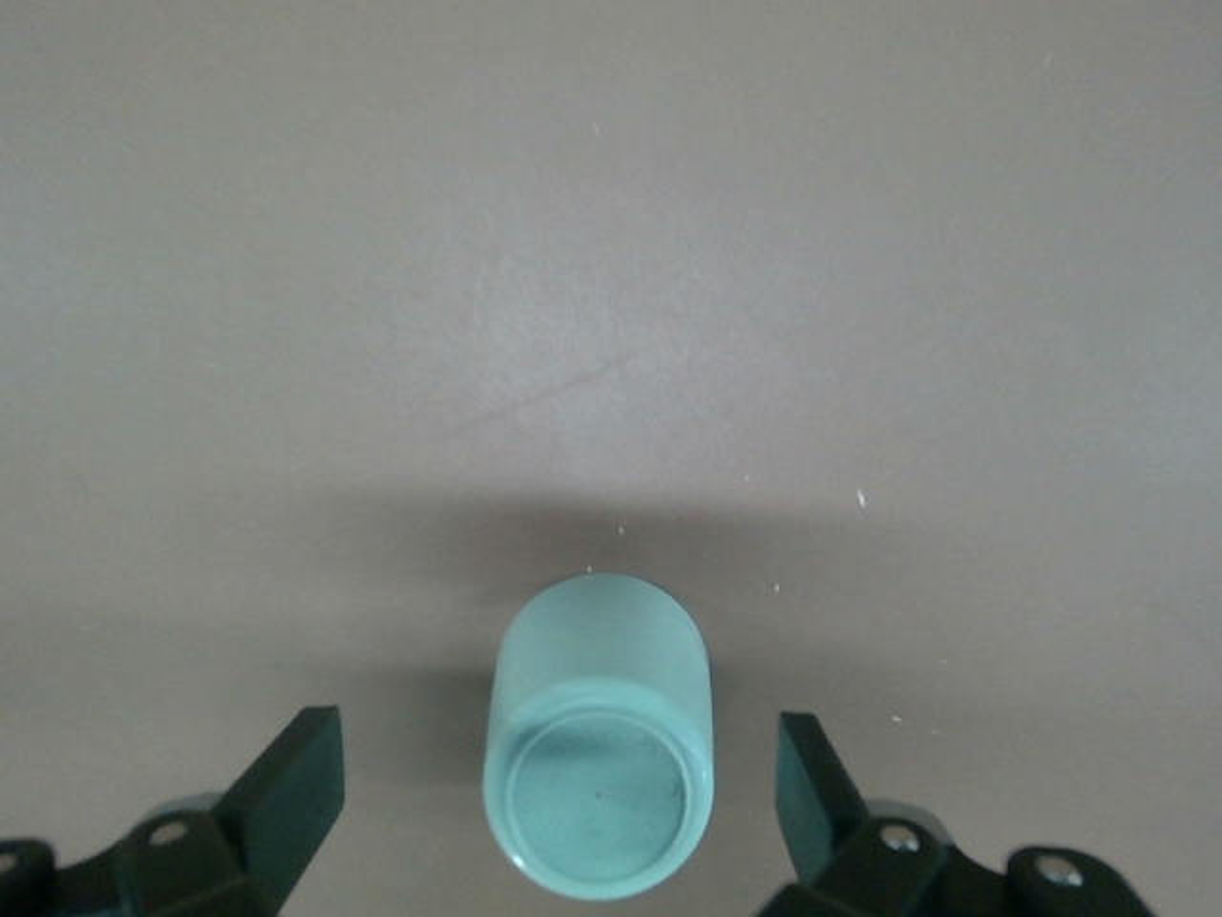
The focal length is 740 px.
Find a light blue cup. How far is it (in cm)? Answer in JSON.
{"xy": [600, 725], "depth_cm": 17.8}
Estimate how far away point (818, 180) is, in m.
0.251
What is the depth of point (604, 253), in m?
0.252
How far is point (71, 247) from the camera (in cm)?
25.0
